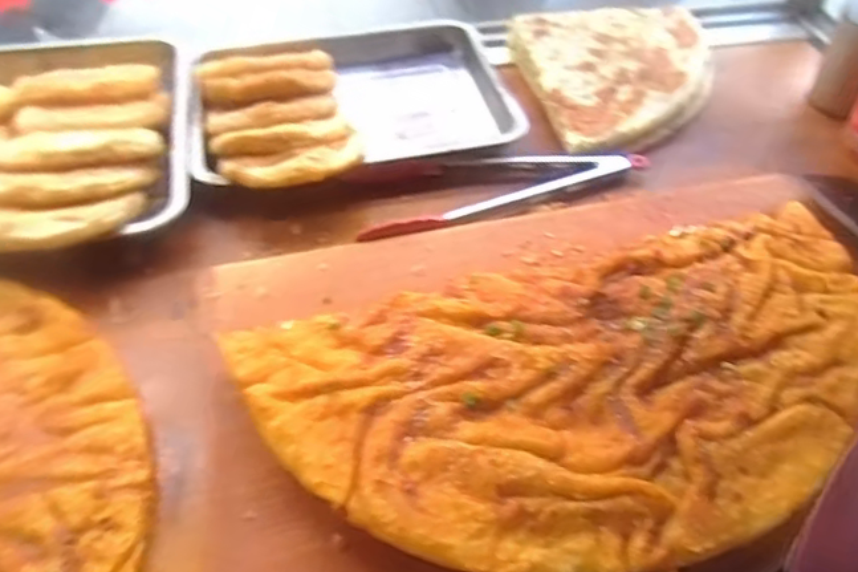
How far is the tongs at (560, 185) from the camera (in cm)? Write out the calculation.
Edge pixels: (359, 233), (645, 159)
Physical span ≈ 29.6 cm
Apparent span = √((645 − 359)² + (233 − 159)²) = 295 px
Focal length ≈ 770 px
Distance from the camera = focal length × physical span / apparent span = 770 × 29.6 / 295 = 77.3 cm
